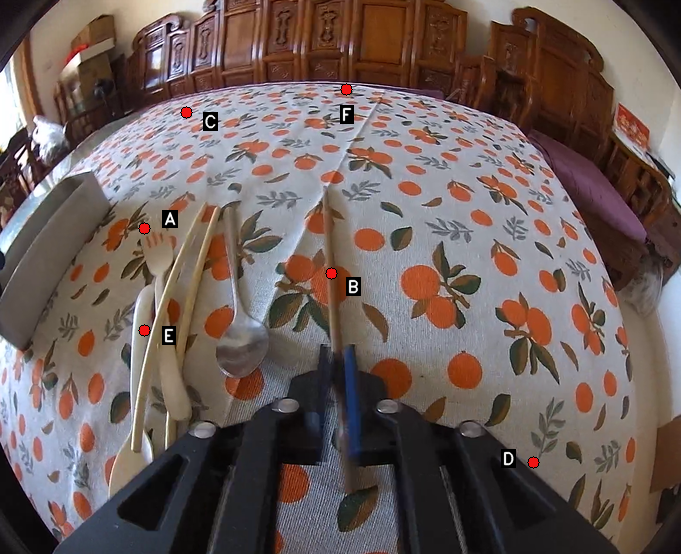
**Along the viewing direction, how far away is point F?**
45.0 centimetres

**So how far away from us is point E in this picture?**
12.8 centimetres

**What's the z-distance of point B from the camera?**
16.1 centimetres

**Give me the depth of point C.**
42.9 centimetres

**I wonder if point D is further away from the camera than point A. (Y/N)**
N

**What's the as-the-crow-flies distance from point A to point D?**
33.1 centimetres

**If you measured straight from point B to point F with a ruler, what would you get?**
48.0 centimetres

